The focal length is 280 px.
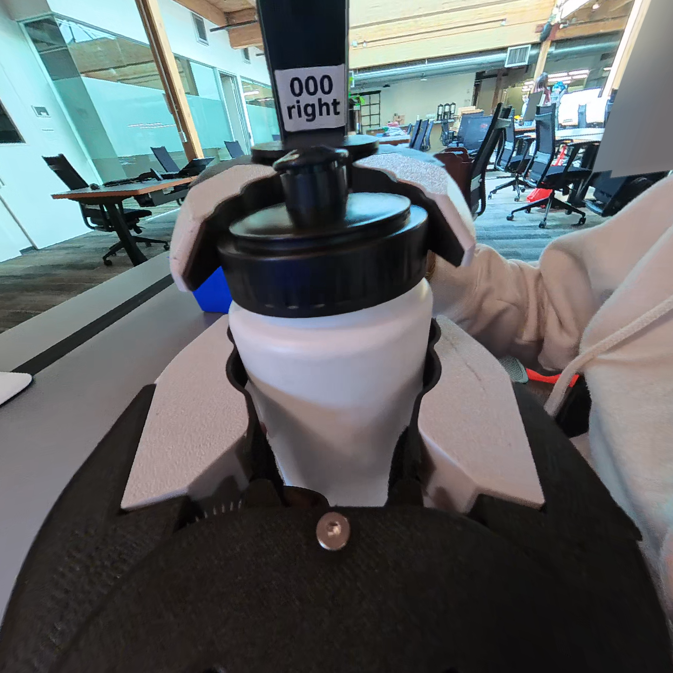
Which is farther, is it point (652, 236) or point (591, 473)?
point (652, 236)

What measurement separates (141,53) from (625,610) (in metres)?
7.010

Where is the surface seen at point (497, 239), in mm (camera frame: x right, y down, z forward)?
(1541, -926, 2707)

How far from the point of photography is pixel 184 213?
9.4cm

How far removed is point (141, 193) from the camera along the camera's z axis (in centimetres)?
193.4

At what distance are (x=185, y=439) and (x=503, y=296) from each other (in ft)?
0.978

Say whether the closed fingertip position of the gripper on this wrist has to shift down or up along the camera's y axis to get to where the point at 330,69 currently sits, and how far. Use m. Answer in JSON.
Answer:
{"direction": "up", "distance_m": 0.134}

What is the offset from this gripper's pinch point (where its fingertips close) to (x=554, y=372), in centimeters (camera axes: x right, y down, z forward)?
(23.7, 4.9, 16.3)

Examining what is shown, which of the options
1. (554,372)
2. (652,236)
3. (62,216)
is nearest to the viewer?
(652,236)

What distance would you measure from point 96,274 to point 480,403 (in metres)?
3.728

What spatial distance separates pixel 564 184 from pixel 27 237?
6.365 m

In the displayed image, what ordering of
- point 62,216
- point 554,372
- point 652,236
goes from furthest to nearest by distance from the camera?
1. point 62,216
2. point 554,372
3. point 652,236

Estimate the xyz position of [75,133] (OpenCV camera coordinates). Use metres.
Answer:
(-3.902, -3.047, 4.228)

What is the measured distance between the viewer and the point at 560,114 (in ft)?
13.880

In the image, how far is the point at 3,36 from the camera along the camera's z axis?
3.425m

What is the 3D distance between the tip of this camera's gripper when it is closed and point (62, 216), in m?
5.833

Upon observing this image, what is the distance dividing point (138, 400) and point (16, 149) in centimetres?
582.2

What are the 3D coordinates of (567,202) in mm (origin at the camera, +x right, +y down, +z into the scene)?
(2498, -1451, 3056)

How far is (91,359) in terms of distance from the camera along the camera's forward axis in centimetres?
40.3

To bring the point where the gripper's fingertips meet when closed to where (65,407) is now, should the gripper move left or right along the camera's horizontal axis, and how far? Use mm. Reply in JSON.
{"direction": "left", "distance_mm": 313}

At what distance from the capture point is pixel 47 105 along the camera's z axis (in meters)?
3.880

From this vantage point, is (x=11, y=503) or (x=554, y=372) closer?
(x=11, y=503)

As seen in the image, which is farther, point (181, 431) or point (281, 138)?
point (281, 138)

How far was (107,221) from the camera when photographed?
2.781 meters

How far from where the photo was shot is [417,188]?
0.305 ft

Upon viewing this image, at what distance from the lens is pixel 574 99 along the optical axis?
416.7 cm

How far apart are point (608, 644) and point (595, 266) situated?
0.291 meters
